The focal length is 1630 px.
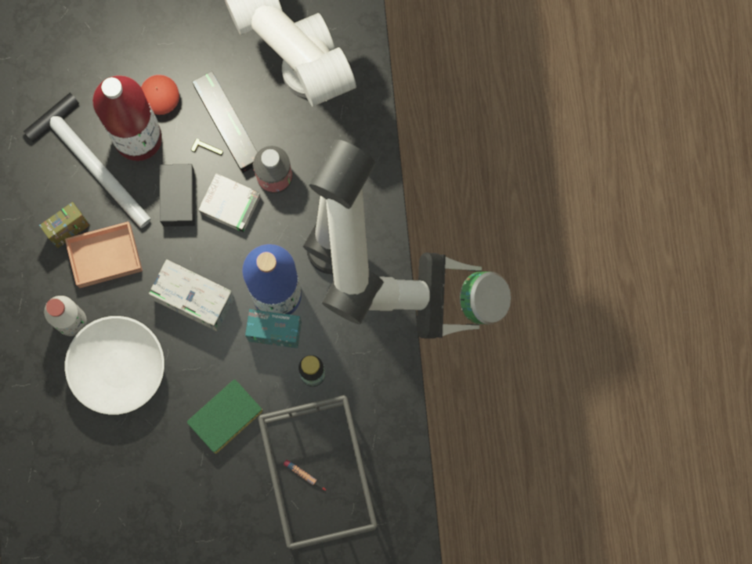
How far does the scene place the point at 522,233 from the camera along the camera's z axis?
3.78 metres

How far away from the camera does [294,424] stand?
9.434 feet

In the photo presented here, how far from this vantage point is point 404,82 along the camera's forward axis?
3.84 metres

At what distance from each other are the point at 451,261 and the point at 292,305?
0.38 m

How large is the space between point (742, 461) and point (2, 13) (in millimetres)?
1892

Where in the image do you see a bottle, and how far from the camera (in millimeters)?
(272, 280), 2647 millimeters

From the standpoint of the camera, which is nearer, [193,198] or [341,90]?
[341,90]

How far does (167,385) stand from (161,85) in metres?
0.54

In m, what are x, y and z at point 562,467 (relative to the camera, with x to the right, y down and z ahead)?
(0.420, 0.418, 3.684)

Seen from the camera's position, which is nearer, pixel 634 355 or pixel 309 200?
pixel 309 200

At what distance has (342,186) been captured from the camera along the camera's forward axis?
7.469 feet

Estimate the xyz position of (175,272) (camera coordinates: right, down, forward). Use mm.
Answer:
(-351, -17, 2848)

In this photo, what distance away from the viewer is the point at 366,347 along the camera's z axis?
2900 mm

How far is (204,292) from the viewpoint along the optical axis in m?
2.84

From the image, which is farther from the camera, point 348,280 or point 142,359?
point 142,359

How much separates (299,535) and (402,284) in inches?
22.52

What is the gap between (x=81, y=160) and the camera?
115.79 inches

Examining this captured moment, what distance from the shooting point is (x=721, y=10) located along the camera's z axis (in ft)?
12.72
